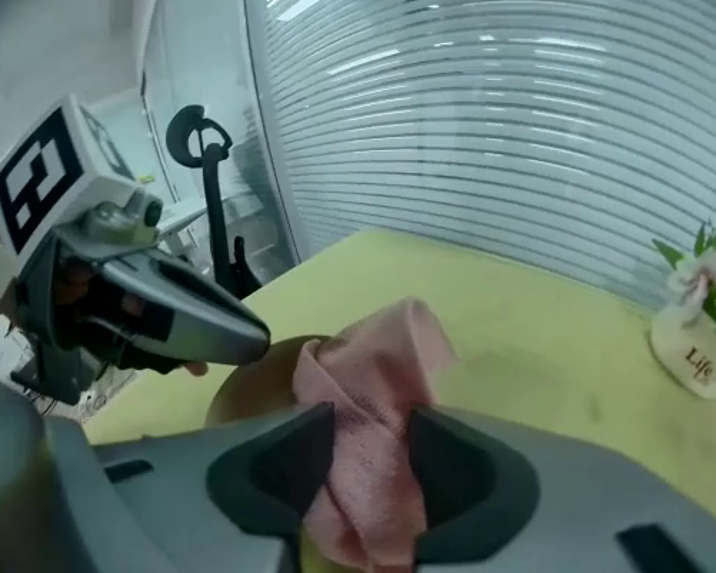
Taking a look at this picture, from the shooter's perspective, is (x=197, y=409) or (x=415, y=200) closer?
(x=197, y=409)

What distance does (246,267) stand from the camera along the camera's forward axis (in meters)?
0.703

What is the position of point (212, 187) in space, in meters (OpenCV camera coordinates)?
(-0.353, -0.240, 0.449)

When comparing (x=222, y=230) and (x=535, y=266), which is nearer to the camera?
(x=535, y=266)

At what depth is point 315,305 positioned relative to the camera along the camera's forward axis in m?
0.280

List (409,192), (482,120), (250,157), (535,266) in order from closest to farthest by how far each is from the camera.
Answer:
(482,120), (535,266), (409,192), (250,157)

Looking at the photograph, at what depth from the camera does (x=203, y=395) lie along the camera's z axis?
19.2 centimetres

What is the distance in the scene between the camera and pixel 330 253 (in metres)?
0.383

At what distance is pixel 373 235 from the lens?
1.401 ft

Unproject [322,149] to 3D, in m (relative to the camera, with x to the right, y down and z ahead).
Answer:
(-0.084, -0.315, 0.451)

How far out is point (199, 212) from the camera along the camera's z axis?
33.22 inches

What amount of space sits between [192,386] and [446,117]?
0.489 m

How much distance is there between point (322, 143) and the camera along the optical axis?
442 mm

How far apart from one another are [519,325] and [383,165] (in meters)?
0.350

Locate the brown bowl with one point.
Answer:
(250, 380)

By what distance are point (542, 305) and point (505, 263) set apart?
0.098 m

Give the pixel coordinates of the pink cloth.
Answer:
(372, 366)

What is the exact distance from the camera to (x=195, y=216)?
2.729 feet

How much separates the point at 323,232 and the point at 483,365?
0.542m
